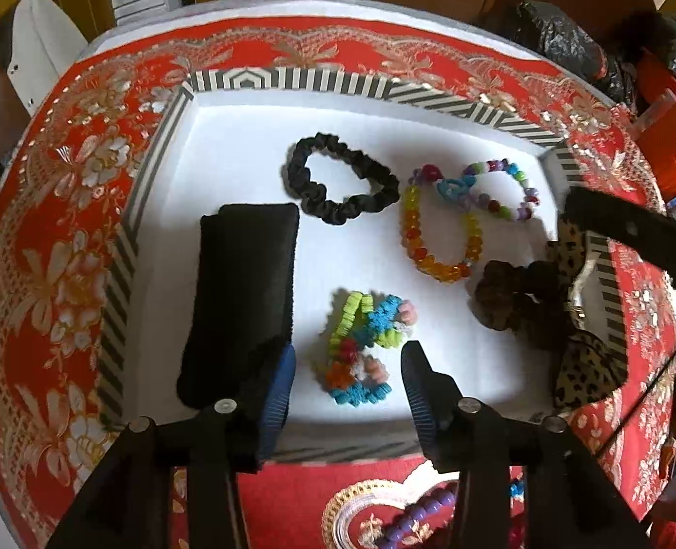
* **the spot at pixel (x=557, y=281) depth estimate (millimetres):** 167
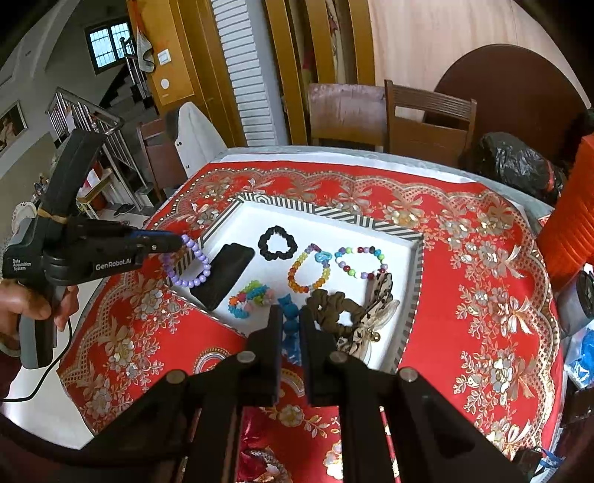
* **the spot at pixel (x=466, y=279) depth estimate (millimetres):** 270
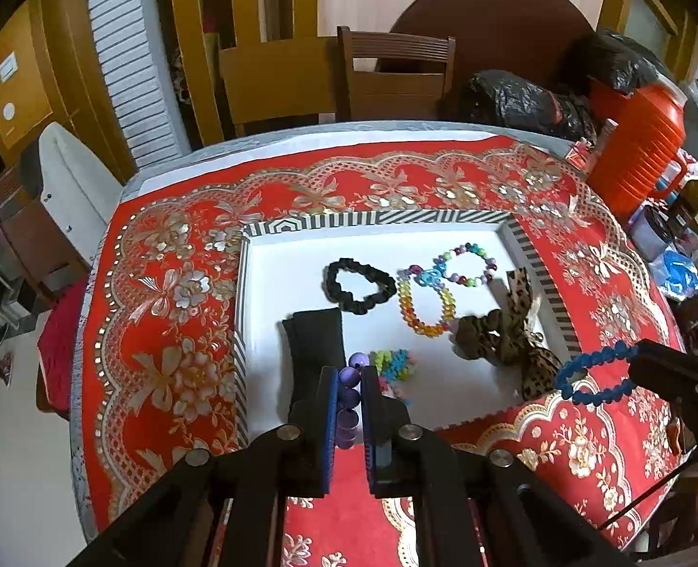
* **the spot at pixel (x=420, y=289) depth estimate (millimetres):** 307
